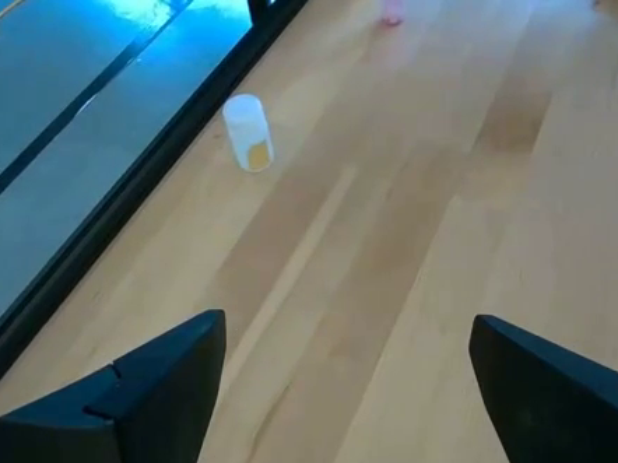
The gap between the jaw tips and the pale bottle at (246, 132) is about 29.2cm.
